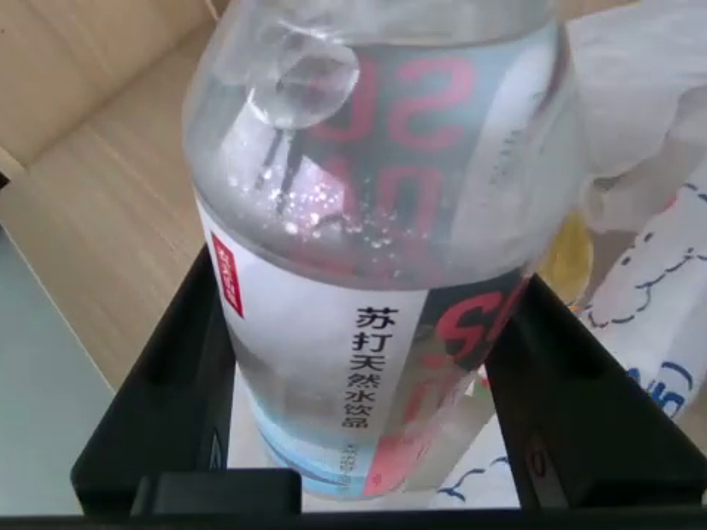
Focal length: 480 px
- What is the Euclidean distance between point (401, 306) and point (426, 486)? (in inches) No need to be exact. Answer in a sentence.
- The direct distance between point (401, 306) and point (426, 486) works out to 10 inches.
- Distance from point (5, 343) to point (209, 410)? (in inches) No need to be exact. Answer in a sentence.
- Measured point to point, point (209, 410) and point (5, 343) are 55 inches apart.
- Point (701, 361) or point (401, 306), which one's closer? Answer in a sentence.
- Looking at point (401, 306) and point (701, 361), what sits nearer the lens is point (401, 306).
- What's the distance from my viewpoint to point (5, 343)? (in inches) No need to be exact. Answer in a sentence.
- The estimated depth of point (5, 343) from the camera is 45 inches.
